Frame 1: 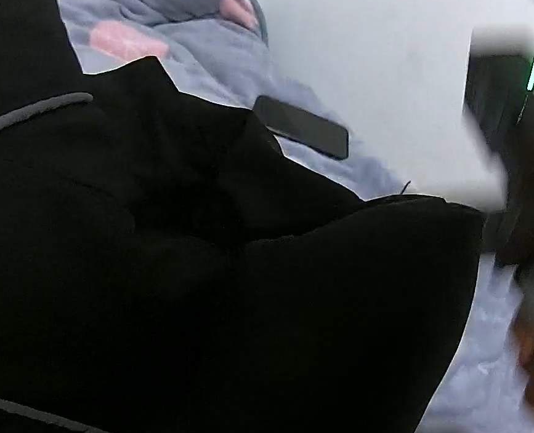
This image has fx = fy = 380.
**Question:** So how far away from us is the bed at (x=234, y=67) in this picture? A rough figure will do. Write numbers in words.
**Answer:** sixty-three centimetres

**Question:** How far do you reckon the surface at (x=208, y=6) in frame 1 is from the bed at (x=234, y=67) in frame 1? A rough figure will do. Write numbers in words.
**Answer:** sixteen centimetres

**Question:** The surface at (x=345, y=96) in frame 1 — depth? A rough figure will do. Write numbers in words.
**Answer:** seventy-eight centimetres

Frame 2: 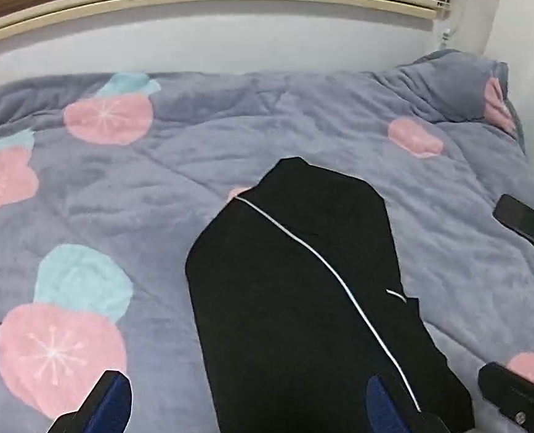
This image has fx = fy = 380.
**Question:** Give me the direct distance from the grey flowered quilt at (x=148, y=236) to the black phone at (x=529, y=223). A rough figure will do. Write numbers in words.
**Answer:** seventy-three centimetres

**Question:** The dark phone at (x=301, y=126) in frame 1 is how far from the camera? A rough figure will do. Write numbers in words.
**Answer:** sixty-one centimetres

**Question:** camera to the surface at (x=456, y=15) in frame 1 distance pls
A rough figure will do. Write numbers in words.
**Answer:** sixty-one centimetres

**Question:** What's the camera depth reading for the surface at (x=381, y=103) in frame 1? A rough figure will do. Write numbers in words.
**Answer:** seventy-five centimetres

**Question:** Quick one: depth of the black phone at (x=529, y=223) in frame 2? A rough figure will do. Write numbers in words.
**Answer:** sixty-six centimetres

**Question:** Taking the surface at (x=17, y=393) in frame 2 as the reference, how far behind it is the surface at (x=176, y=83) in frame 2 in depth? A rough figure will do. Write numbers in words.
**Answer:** fifty centimetres

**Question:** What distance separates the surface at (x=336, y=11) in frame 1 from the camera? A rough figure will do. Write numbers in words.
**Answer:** seventy-three centimetres

